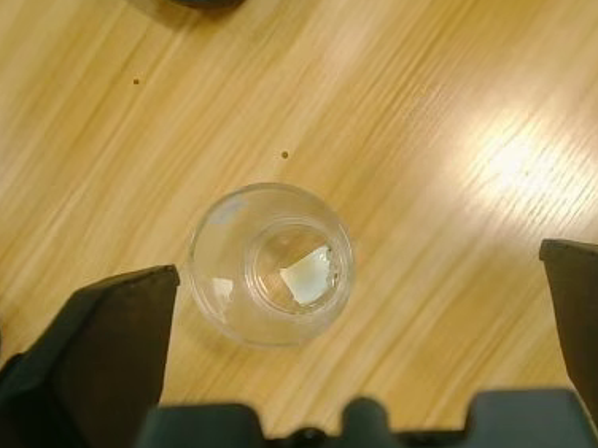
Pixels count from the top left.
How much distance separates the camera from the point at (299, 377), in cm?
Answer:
approx. 27.9 cm
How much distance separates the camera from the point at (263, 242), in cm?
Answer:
approx. 28.8 cm
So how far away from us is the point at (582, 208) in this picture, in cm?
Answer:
approx. 26.4 cm
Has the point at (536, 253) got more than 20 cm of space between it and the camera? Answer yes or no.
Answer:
yes
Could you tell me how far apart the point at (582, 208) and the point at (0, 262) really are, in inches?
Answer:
approx. 13.9 in
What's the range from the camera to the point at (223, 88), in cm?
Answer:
approx. 30.1 cm
